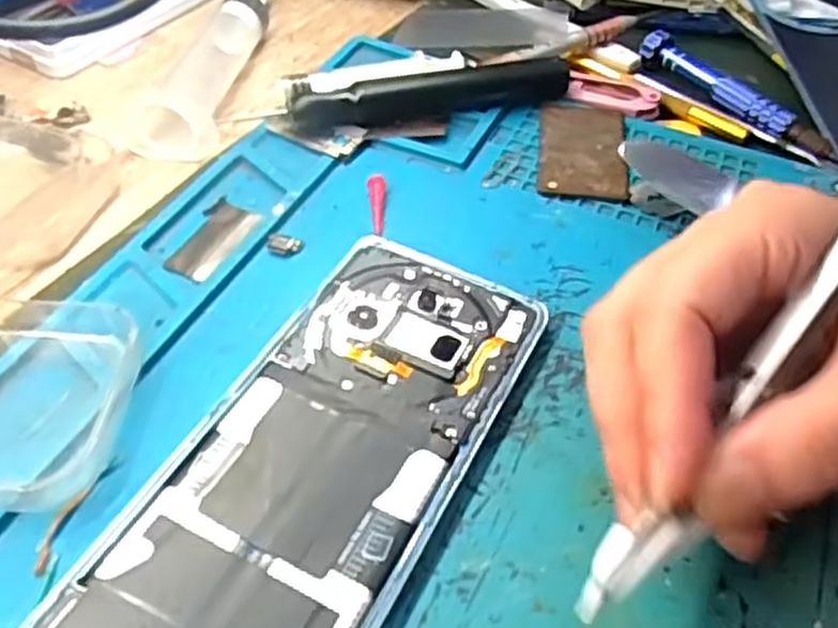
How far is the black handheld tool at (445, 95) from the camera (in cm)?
35.3
